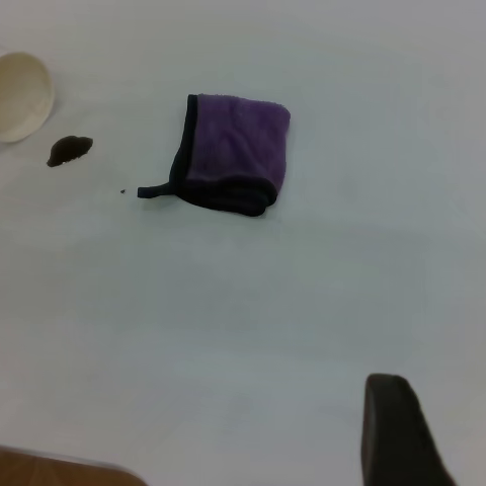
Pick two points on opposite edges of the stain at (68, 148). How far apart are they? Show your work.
Actual size ≈ 4.3 cm
Endpoints: (50, 156), (91, 139)
Size in the image = sqrt((91 - 50)^2 + (156 - 139)^2) = 44 px
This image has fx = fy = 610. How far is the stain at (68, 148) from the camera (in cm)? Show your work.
Depth = focal length * actual size / size in the image = 610 * 4.3 / 44 = 59.6 cm
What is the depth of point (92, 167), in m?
0.600
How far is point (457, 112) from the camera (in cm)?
62.3
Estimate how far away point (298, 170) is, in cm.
59.1
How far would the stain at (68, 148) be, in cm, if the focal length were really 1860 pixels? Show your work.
Depth = focal length * actual size / size in the image = 1860 * 4.3 / 44 = 181.8 cm
